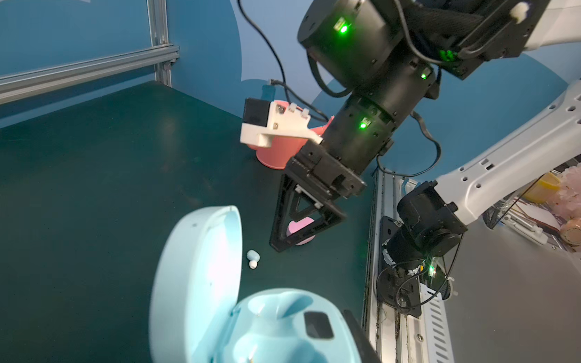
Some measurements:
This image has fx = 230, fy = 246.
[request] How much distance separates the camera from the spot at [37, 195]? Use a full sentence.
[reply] The spot at [37, 195] lies at roughly 32.9 cm from the camera.
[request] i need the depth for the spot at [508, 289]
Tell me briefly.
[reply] The depth at the spot at [508, 289] is 48.2 cm.
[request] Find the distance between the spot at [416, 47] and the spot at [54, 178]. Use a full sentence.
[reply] The spot at [416, 47] and the spot at [54, 178] sit about 51.0 cm from each other.
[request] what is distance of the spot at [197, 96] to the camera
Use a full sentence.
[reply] Relative to the camera, the spot at [197, 96] sits at a depth of 70.2 cm.
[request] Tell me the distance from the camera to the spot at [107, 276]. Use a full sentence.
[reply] As far as I can tell, the spot at [107, 276] is 28.4 cm from the camera.
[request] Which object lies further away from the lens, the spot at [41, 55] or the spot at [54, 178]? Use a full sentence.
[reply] Measured from the camera, the farther of the spot at [41, 55] and the spot at [54, 178] is the spot at [41, 55].
